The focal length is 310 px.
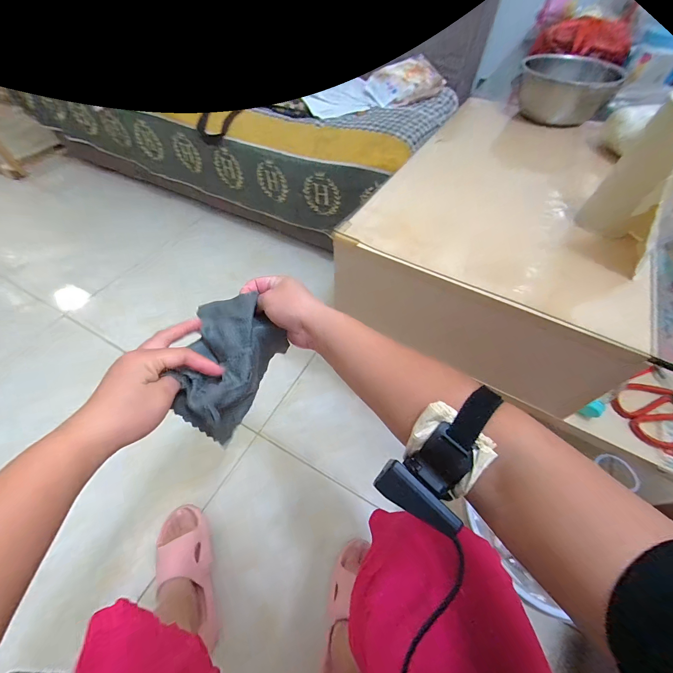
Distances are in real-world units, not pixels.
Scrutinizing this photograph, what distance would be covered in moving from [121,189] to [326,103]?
44.19 inches

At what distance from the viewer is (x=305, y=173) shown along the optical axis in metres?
0.956

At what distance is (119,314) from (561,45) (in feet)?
5.513

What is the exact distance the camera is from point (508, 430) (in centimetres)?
22.8

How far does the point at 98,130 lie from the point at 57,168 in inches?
21.93

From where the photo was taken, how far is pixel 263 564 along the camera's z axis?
0.671 meters

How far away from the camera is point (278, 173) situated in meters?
1.000

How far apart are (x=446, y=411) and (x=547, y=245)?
18.32 inches

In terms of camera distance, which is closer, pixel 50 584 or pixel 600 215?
pixel 600 215

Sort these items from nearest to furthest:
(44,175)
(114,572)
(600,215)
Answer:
(600,215), (114,572), (44,175)

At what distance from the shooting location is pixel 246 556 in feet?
2.207

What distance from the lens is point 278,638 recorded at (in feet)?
1.994

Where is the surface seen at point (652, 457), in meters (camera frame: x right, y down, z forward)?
(0.484, 0.185, 0.472)

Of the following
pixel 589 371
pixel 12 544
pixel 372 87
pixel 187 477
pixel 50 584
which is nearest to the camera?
pixel 12 544

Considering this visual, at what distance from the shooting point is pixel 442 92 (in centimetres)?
114.3

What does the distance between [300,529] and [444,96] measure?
148.0 cm

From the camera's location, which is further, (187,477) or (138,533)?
(187,477)

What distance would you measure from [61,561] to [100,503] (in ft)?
0.339

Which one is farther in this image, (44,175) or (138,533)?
(44,175)

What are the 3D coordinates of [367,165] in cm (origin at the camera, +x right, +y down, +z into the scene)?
(8.5, -47.2, 84.9)

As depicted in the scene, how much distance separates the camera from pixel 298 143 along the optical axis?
936 mm

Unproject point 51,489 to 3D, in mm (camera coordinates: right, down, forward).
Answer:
(-183, 98, 198)

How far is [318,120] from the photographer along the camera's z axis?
102.7 centimetres
